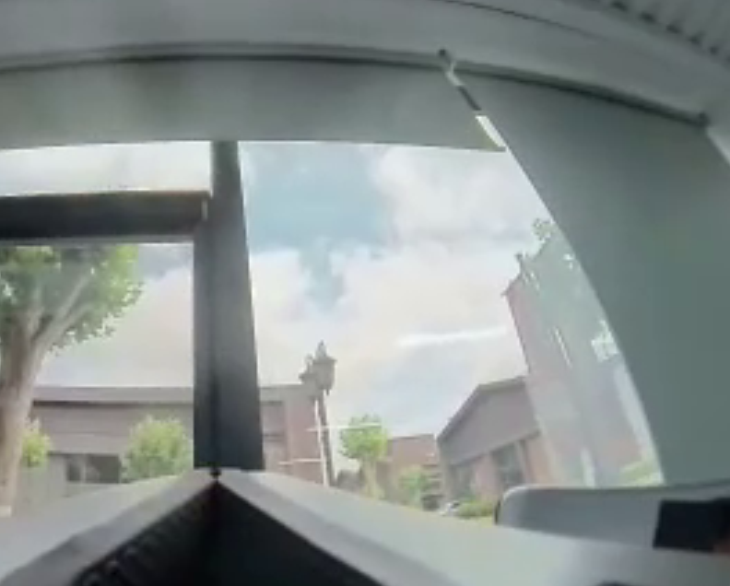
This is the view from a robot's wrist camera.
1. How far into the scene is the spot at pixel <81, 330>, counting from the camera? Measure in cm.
Approximately 75.1cm.
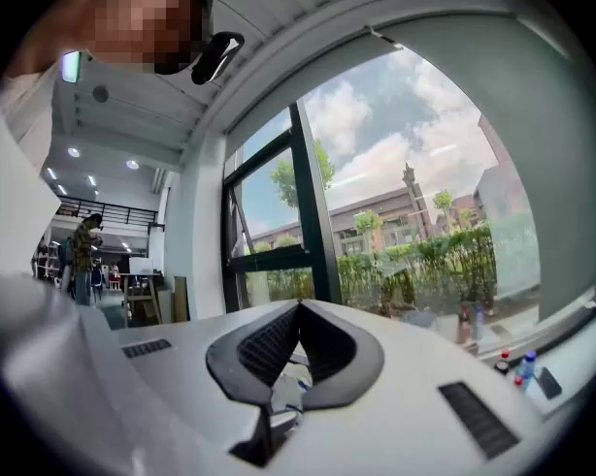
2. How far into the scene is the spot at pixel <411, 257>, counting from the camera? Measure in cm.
Approximately 52.4cm.
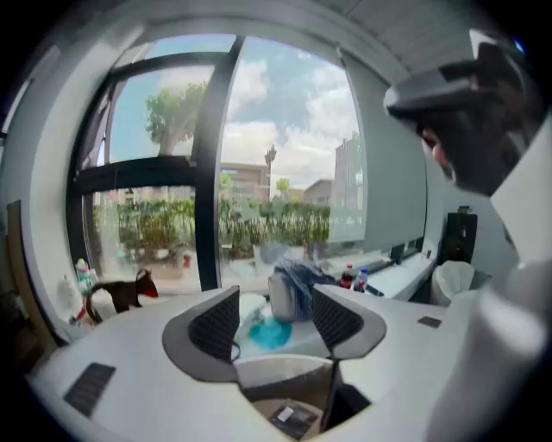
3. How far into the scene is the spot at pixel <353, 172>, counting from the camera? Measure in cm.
Approximately 74.2cm.
